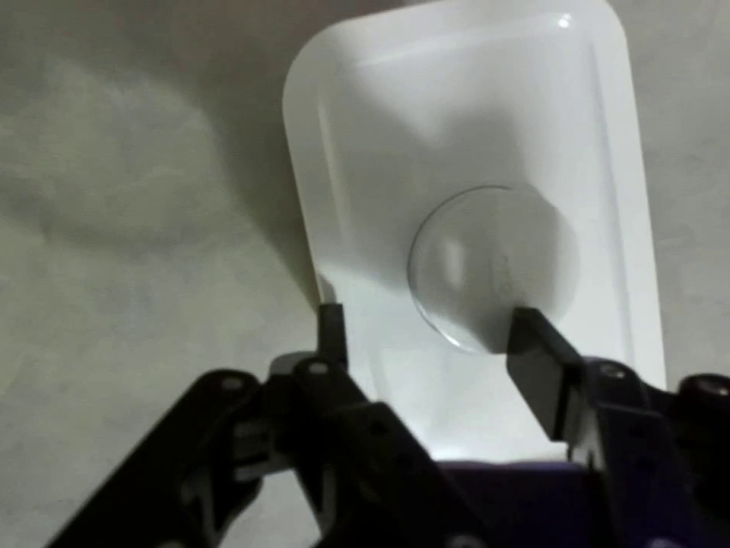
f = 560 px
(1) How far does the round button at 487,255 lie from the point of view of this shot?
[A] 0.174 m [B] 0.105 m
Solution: [A]
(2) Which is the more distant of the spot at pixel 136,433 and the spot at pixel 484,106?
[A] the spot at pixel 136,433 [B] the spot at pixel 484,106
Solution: [A]
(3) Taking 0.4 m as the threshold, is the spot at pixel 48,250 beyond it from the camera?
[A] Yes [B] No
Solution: [B]
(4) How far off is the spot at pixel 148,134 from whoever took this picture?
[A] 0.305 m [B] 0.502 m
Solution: [A]
